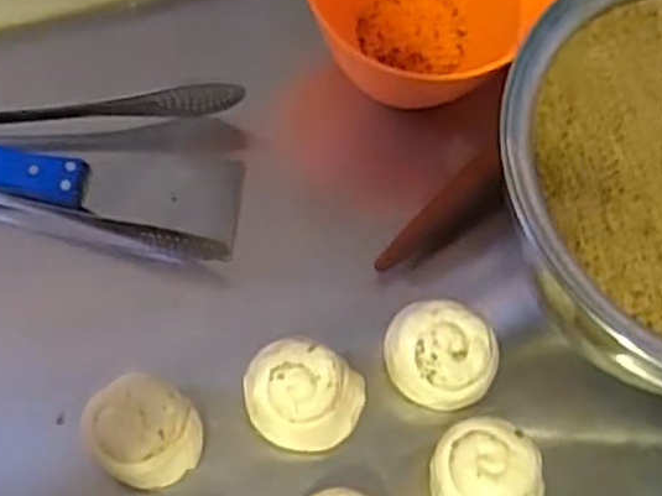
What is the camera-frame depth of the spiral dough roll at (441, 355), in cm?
51.2
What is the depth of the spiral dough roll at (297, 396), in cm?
50.8
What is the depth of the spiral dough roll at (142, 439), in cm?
49.6
